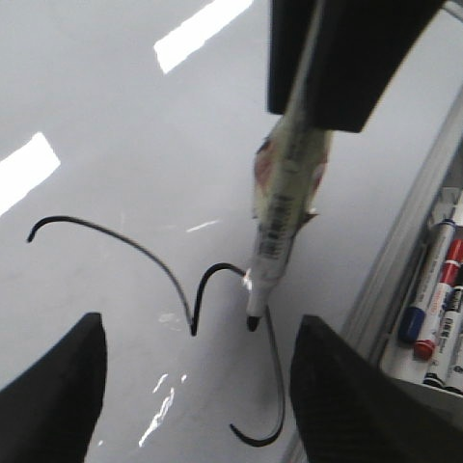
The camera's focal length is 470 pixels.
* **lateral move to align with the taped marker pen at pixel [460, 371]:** right by 0.216m
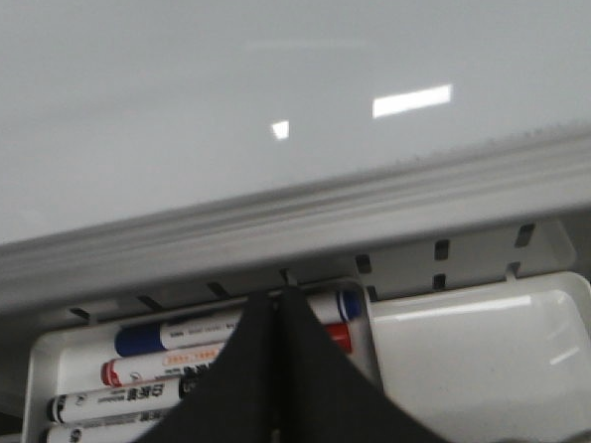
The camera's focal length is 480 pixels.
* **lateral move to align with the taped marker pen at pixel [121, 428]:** left by 0.083m
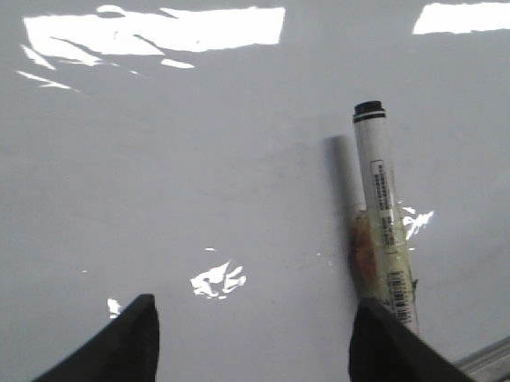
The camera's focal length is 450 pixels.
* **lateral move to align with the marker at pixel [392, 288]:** right by 0.065m
